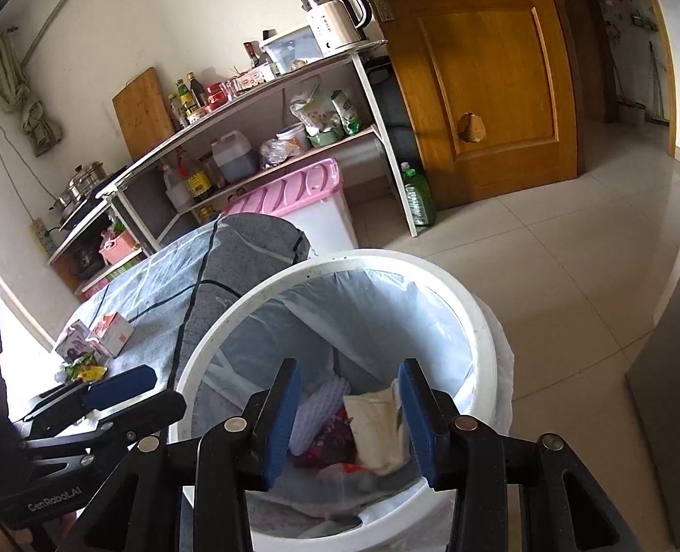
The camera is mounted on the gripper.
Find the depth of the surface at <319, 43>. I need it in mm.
715
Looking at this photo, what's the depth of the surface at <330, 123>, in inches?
43.5
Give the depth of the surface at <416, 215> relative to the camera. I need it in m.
1.120
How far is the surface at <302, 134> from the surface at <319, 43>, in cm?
47.0
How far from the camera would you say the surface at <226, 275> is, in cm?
37.7
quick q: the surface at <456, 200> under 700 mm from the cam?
no
